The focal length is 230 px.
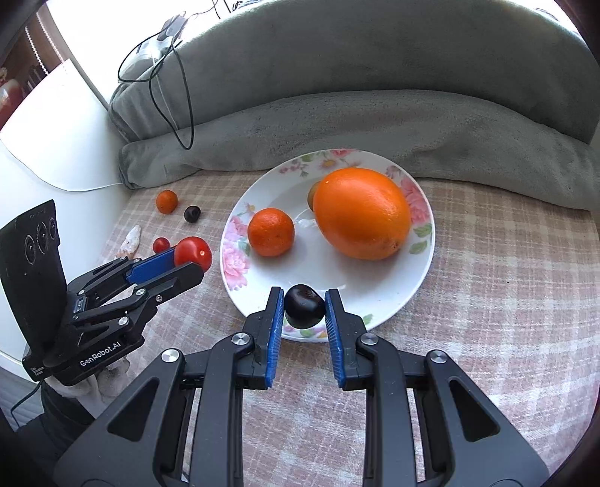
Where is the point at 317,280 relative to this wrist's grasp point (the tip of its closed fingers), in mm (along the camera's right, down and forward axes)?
(12, -1, 56)

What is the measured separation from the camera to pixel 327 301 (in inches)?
4.36

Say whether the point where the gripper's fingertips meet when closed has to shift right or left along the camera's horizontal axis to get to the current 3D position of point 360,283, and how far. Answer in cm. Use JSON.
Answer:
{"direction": "right", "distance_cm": 4.3}

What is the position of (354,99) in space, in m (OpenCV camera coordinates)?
(0.054, -0.139, 0.199)

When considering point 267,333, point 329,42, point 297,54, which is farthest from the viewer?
point 297,54

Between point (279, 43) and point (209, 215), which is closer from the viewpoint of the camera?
point (279, 43)

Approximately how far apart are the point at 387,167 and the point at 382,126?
1.96 inches

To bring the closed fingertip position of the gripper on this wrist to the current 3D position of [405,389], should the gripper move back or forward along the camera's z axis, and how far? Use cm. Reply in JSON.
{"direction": "back", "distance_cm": 7.7}

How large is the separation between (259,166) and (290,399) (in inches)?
10.33

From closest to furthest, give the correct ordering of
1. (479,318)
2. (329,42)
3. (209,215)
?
(479,318)
(329,42)
(209,215)

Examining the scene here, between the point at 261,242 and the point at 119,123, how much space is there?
1.544 feet

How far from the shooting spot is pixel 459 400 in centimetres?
4.7

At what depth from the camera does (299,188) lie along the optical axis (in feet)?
0.754

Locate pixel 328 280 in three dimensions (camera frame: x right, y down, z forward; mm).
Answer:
(22, 35, 182)

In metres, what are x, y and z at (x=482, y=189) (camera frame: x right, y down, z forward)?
(0.185, -0.048, 0.179)

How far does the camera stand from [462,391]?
4.7cm

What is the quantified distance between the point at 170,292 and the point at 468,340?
214 millimetres

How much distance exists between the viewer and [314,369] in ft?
0.504

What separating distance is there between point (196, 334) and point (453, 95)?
345mm

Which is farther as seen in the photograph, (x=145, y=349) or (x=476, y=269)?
(x=145, y=349)

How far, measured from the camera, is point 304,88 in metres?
0.222

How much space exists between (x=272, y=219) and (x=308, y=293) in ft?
0.278

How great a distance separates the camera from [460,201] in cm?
18.3

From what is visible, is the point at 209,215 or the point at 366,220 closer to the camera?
the point at 366,220

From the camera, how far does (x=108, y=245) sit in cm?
35.9

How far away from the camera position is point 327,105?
21.3 cm

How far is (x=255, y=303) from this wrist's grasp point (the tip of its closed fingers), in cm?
5.4
